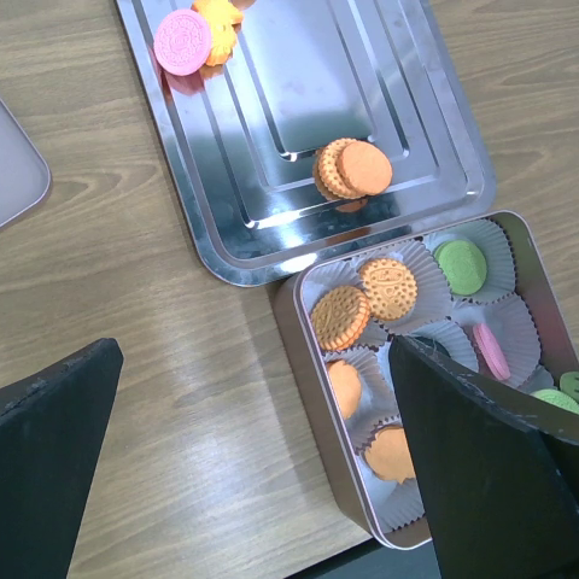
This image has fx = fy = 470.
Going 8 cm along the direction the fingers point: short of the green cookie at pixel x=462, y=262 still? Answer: yes
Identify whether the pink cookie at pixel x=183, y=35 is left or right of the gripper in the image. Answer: left
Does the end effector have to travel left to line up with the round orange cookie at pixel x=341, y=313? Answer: no
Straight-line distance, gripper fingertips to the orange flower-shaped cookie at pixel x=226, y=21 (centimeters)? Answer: 30.4
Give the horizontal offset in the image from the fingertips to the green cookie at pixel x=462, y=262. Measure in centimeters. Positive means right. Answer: 16.6
